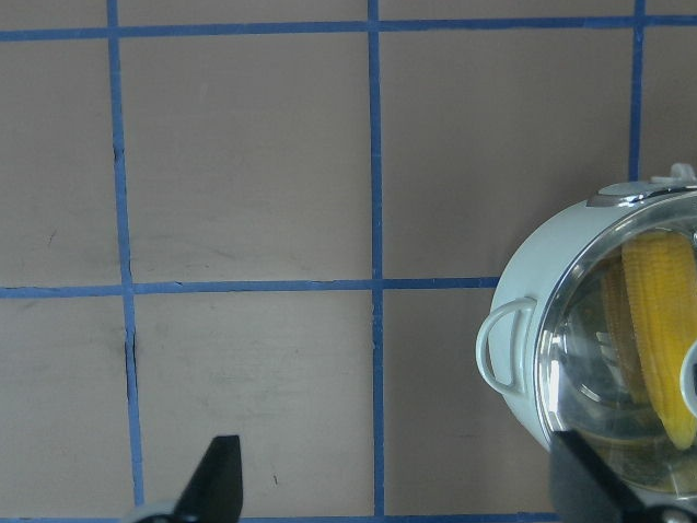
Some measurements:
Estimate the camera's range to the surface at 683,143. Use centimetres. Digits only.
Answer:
46.8
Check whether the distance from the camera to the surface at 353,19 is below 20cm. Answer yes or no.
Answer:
No.
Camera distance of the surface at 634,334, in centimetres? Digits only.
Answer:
43.9
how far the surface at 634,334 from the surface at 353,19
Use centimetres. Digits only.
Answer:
37.7
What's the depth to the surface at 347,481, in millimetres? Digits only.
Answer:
502
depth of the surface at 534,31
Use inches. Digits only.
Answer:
18.2
